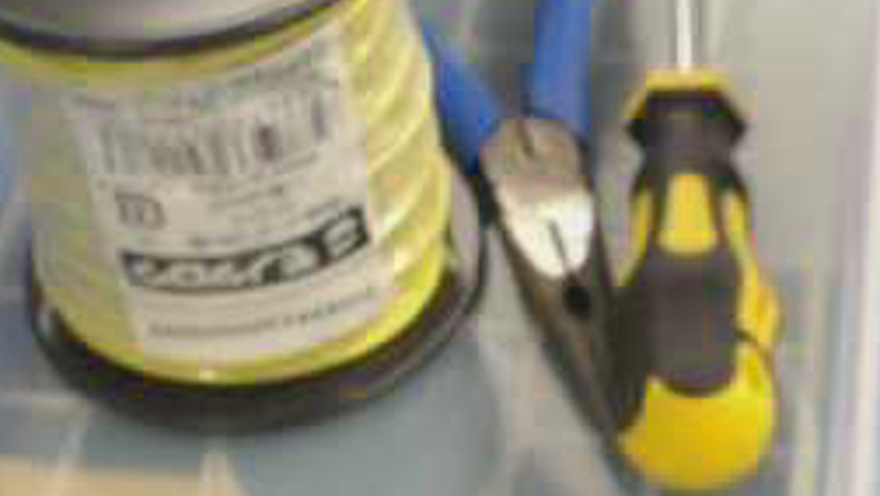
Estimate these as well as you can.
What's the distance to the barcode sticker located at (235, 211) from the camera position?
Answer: 0.337 meters.
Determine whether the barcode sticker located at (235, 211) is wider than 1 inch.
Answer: Yes.
